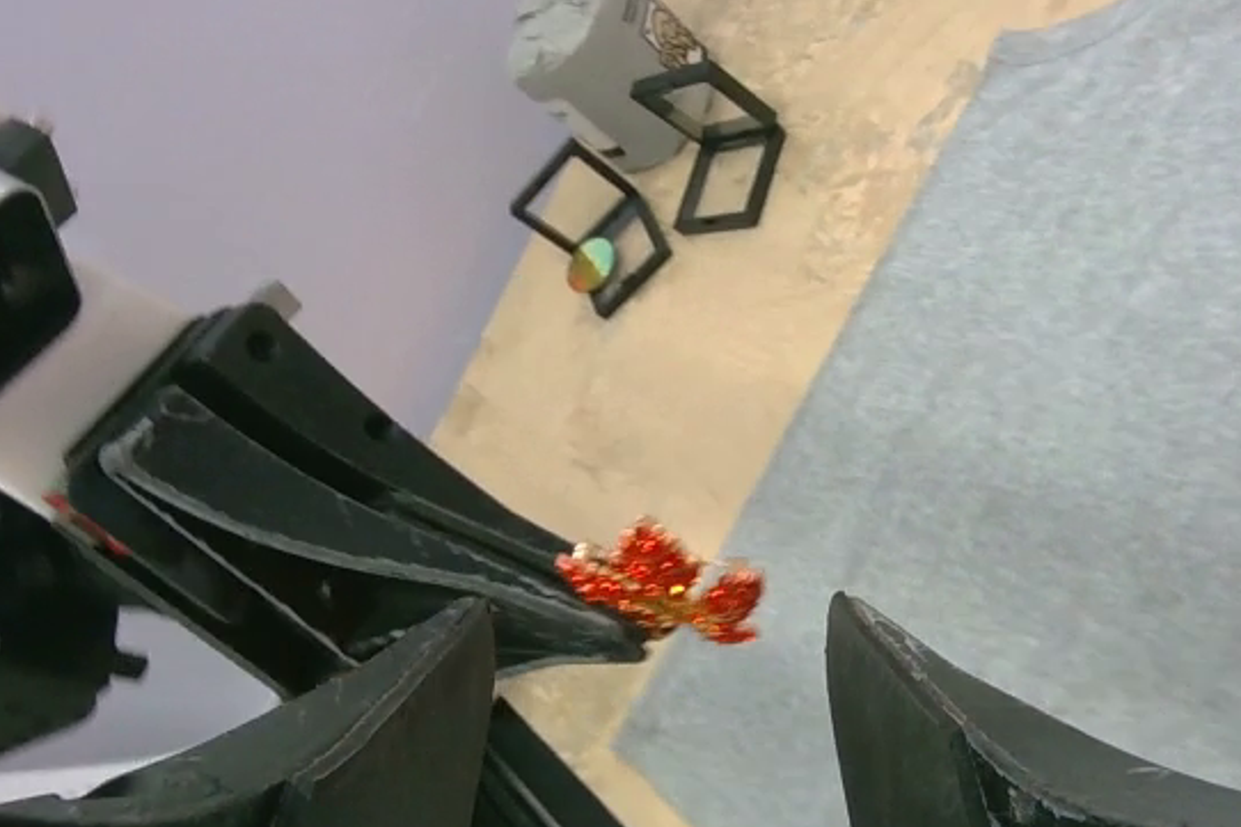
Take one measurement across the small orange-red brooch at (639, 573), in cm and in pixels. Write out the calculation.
Real size ≈ 4.4 cm
Edges: (578, 545), (753, 625)
Apparent size = sqrt((753 - 578)^2 + (625 - 545)^2) = 192 px
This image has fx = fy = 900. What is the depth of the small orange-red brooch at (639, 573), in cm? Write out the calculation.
Distance from the camera = focal length * real size / apparent size = 900 * 4.4 / 192 = 20.6 cm
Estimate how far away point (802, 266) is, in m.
0.54
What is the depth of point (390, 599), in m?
0.23
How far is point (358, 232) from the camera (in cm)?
69.5
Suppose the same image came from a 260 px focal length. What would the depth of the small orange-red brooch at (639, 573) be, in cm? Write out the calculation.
Distance from the camera = focal length * real size / apparent size = 260 * 4.4 / 192 = 6.0 cm
